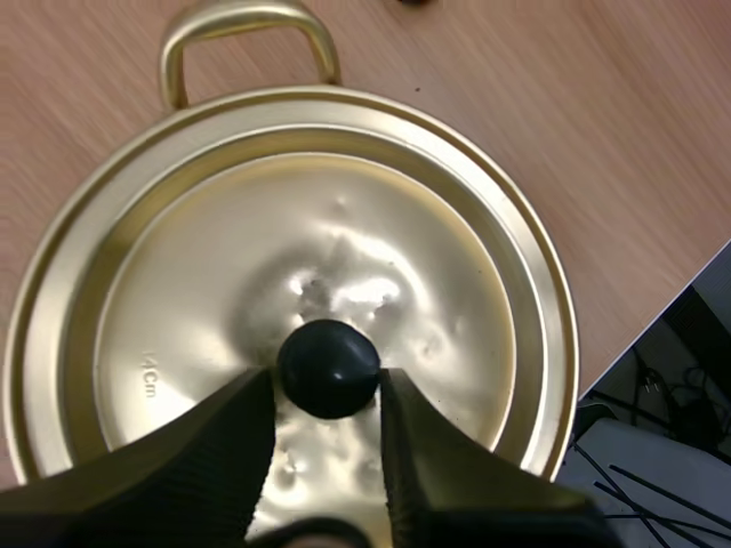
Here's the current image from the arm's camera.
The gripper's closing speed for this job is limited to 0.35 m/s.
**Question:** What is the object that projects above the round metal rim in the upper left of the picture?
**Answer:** It is a gold-coloured loop handle.

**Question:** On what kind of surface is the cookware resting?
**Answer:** It is resting on a brown surface with a wood-grain appearance.

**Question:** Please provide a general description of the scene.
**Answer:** A gold-coloured metal lid with a dark round knob fills much of the view, and a matching handle projects beyond its rim. Two dark gripper fingers reach in from the bottom on either side of the knob. Beyond the edge of the wood-grain surface, dark cables are visible at the lower right.

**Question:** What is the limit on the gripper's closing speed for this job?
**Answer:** The gripper's closing speed is limited to 0.35 m/s.

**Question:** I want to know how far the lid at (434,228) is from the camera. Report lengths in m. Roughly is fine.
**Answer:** Its depth is about 0.15 metres.

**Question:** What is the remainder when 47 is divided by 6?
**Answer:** The remainder is 5.

